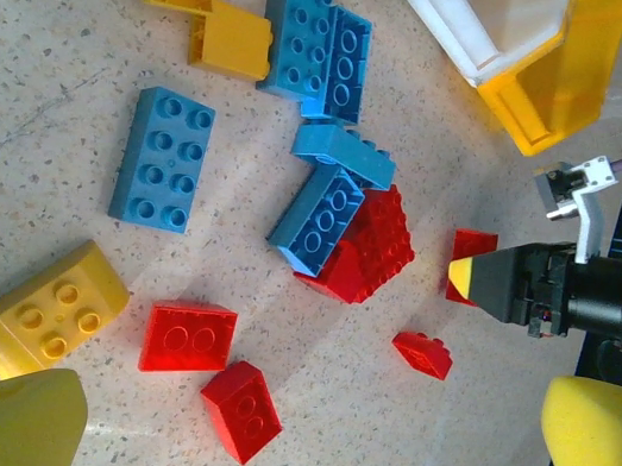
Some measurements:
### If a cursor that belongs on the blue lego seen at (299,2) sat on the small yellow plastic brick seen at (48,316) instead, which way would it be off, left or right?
left

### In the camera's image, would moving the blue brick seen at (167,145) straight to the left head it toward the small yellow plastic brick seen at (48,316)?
yes

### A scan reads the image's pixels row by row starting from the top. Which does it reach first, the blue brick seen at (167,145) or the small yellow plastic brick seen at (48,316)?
the blue brick

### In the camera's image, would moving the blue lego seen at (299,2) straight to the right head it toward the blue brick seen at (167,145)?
no

